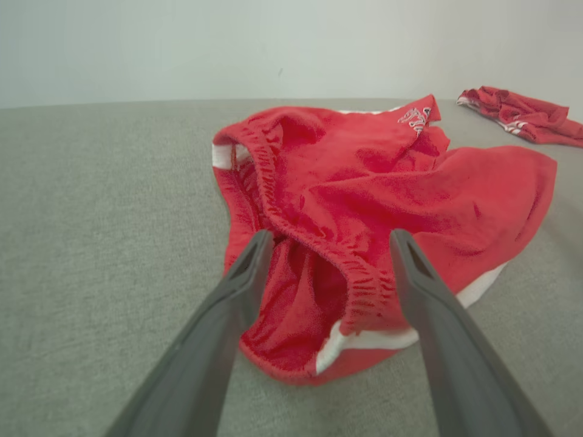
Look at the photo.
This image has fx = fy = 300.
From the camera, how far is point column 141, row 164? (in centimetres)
It's about 25.4 cm away.
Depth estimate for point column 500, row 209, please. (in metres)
The depth is 0.199 m.
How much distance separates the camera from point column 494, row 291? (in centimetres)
Roughly 18.7 cm from the viewpoint.
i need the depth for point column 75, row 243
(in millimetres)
Around 189 mm.
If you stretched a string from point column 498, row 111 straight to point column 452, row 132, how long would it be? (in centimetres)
Close to 14.0 cm.
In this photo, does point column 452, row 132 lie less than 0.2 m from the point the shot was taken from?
No
